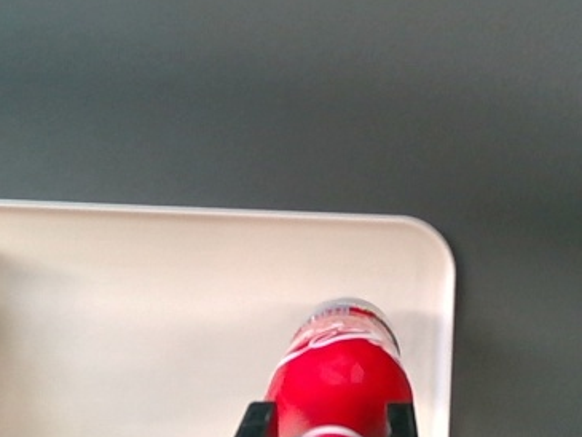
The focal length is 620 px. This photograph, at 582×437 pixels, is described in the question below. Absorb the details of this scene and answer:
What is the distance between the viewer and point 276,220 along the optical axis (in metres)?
0.389

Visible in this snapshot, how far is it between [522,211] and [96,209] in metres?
0.267

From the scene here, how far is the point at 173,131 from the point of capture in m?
0.404

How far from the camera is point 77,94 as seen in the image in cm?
41.6

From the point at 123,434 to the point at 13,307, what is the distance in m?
0.109

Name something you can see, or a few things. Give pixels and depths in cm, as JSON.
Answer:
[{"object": "tray", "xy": [129, 321], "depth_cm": 40.1}, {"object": "bottle", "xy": [329, 401], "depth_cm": 15.7}]

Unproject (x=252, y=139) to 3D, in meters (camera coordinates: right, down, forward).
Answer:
(-0.023, -0.050, 0.396)

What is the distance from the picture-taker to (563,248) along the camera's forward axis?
361 mm

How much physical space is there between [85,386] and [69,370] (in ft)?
0.048

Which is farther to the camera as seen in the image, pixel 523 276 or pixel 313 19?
pixel 313 19

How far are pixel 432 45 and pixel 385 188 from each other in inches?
3.78

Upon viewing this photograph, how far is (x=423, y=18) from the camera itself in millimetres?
384

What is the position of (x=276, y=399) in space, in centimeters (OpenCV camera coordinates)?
(-0.4, 5.0, 16.9)

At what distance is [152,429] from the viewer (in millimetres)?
394

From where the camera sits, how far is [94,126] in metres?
0.413

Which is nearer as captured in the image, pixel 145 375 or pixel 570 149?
pixel 570 149

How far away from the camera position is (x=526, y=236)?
0.365 metres
